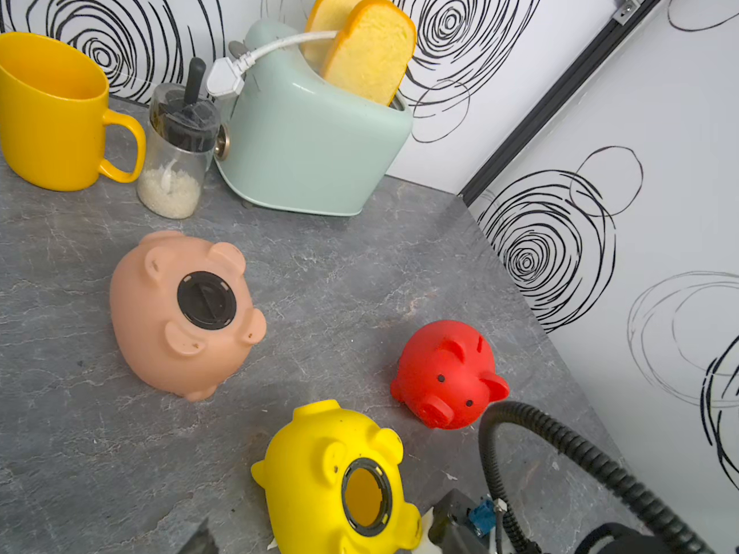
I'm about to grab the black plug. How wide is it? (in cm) 4.4cm
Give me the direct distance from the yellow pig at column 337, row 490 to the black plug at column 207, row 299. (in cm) 15.4cm
